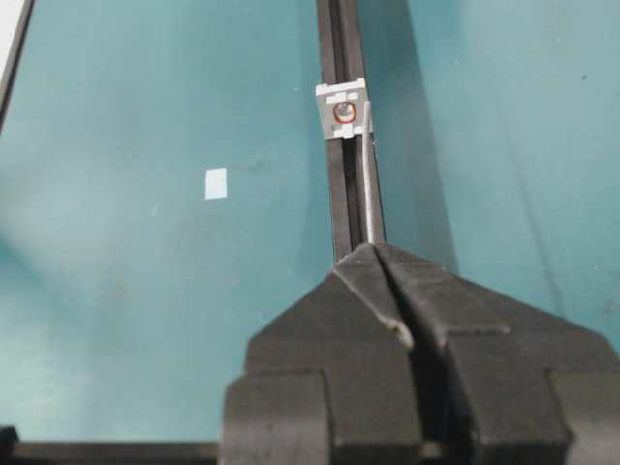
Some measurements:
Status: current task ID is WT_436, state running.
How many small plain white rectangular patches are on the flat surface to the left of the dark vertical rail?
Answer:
There is one small white rectangular patch.
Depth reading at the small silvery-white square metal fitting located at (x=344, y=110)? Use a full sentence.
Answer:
The distance between the lens and the small silvery-white square metal fitting located at (x=344, y=110) is 25 centimetres.
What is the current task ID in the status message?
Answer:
The current task ID is WT_436.
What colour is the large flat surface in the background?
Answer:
Blue-green
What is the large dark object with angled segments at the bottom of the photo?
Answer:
It looks like the robot's or hand-held tool's gripper.
